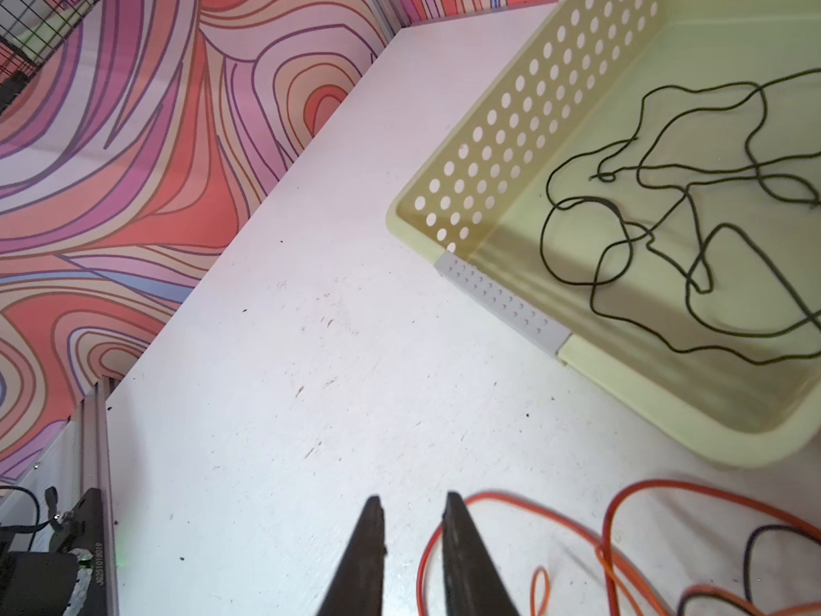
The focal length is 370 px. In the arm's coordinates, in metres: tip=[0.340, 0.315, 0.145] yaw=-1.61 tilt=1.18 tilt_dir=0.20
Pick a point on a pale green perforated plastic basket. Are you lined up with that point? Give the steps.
Pale green perforated plastic basket: pixel (636, 33)
Going straight down, the gripper lands at: (535, 556)
Gap right in the picture ≈ 0.157 m
Gap up in the picture ≈ 0.313 m
Picture right, in the arm's axes = (cos(yaw), sin(yaw)) = (cos(-1.61), sin(-1.61)) = (-0.039, -0.999)
Picture up, in the arm's axes = (-sin(yaw), cos(yaw)) = (0.999, -0.039)
Move = gap right · picture right + gap up · picture up = 0.157 · (-0.039, -0.999) + 0.313 · (0.999, -0.039) = (0.307, -0.169) m
New position = tip + move = (0.340, 0.315) + (0.307, -0.169) = (0.647, 0.146) m
Distance to move = √(0.307² + (-0.169)²) = 0.350 m
Lined up (within 0.02 m)? 0.350 ≥ 0.02, so no
